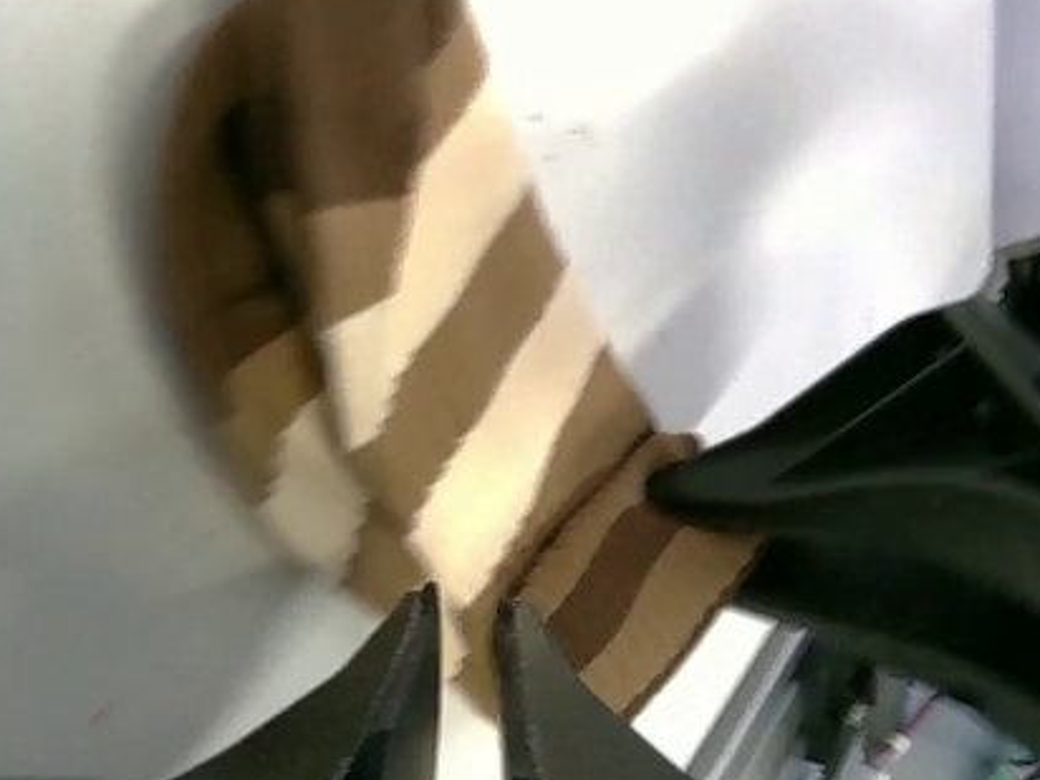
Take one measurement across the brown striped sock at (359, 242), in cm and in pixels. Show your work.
Actual size ~ 13.2 cm
Endpoints: (238, 9), (579, 668)
Size in the image = sqrt((579 - 238)**2 + (668 - 9)**2) = 742 px
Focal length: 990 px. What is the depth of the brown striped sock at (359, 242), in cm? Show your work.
Distance = focal length * actual size / size in the image = 990 * 13.2 / 742 = 17.6 cm
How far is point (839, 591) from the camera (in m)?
0.21
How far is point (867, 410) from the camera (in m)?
0.21
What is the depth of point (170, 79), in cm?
13.9
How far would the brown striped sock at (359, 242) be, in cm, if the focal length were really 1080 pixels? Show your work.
Distance = focal length * actual size / size in the image = 1080 * 13.2 / 742 = 19.2 cm
